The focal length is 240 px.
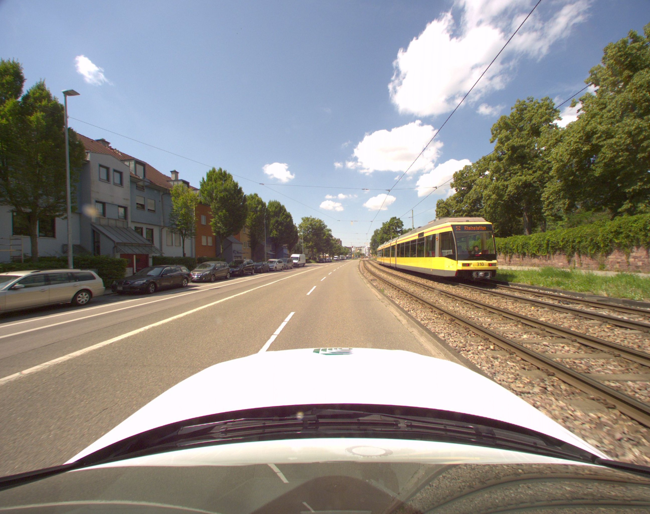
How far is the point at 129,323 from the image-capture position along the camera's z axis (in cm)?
600

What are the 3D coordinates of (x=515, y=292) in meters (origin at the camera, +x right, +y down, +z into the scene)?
(7.43, 1.45, 9.70)

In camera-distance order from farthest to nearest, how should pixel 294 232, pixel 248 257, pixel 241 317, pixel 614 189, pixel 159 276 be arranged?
pixel 294 232
pixel 248 257
pixel 614 189
pixel 159 276
pixel 241 317

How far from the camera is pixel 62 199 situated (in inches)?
494

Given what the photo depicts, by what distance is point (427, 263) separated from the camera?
14.5 metres

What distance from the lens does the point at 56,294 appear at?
9018 mm

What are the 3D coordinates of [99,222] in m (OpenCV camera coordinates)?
(-16.82, -2.37, 17.81)

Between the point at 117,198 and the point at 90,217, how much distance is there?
262cm

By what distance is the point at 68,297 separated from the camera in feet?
30.8

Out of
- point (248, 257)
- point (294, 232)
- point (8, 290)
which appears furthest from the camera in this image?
point (294, 232)

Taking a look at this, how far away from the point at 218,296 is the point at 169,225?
19.7 m

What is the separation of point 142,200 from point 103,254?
7265mm

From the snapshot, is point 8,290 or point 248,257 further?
point 248,257

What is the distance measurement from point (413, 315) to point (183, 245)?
92.7 ft

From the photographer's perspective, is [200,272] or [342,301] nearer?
[342,301]

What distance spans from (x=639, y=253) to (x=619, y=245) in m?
0.97

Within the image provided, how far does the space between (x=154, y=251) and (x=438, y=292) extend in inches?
812

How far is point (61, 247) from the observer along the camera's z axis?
16.2 metres

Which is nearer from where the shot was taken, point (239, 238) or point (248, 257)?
point (239, 238)

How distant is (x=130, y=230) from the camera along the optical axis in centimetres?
1989

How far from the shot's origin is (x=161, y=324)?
5.70 metres

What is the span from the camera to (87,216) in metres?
17.2

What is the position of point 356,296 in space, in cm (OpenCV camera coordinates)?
(105, 155, 925)
